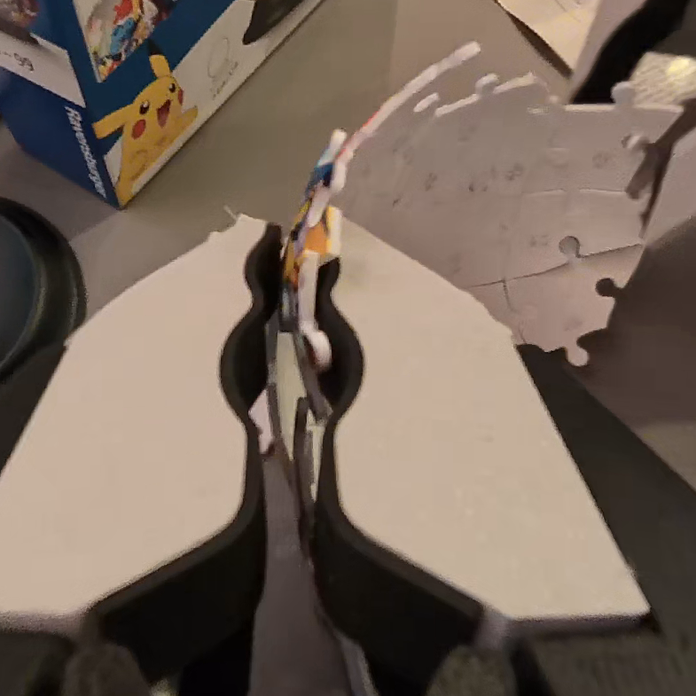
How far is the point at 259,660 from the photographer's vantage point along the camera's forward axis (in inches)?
7.24

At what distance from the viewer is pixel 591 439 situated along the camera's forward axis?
0.084m

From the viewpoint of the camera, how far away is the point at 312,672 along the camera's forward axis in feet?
0.604

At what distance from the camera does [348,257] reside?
0.113m

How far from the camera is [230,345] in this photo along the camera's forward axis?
0.094 m

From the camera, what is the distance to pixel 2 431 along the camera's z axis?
0.079 meters

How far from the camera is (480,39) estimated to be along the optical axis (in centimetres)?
27.4
